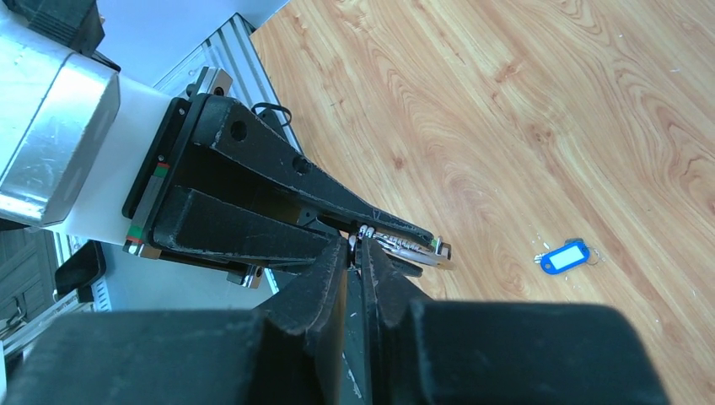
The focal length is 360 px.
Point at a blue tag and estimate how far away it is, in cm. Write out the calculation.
Pixel: (566, 256)
Edge pixels: (541, 268), (587, 248)
Apparent size = √((587 - 541)² + (268 - 248)²) = 50 px
True size ≈ 5.0 cm
Distance from the camera = focal length · true size / apparent size = 360 · 5.0 / 50 = 36.0 cm
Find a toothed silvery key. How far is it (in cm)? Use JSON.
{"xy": [405, 245], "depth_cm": 18.1}
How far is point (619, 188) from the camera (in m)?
0.371
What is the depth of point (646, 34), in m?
0.381
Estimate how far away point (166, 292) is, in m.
0.606
